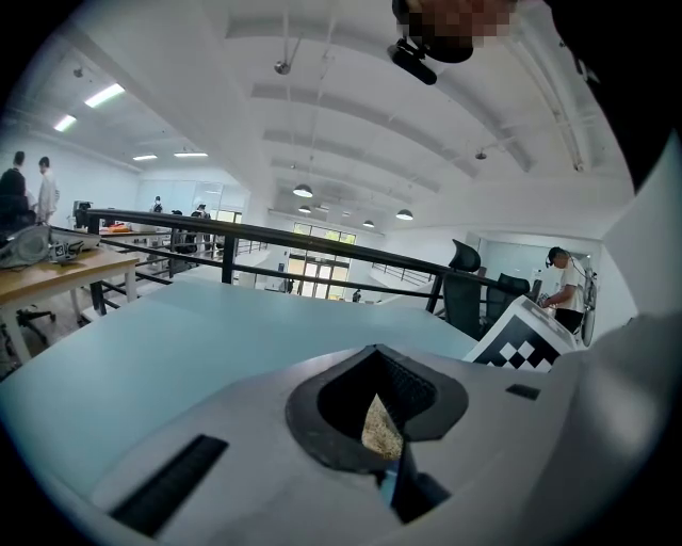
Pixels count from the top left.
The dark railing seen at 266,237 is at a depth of 78.9 cm.
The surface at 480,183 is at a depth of 351.0 cm.
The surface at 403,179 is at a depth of 470.3 cm.
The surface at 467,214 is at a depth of 391.1 cm.
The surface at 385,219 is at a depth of 691.4 cm.
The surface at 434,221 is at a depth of 501.3 cm.
